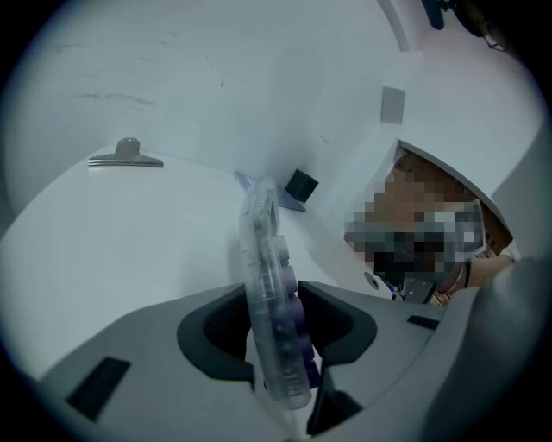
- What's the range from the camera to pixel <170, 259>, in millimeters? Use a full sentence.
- Along the camera's viewing axis, pixel <170, 259> is 131 millimeters out.
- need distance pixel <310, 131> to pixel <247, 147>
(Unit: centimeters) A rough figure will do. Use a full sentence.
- The direct distance between pixel <310, 131> and pixel <247, 147> works out to 30 centimeters.
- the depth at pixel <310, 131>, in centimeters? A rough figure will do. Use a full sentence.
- From the lens, pixel <310, 131> is about 50 centimeters away.
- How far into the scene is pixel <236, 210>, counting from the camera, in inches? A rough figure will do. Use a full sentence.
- From where the picture was taken, pixel <236, 210> is about 11 inches away.
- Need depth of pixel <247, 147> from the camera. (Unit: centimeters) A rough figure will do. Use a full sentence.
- Pixel <247, 147> is at a depth of 43 centimeters.
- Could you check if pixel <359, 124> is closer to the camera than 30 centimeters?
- no
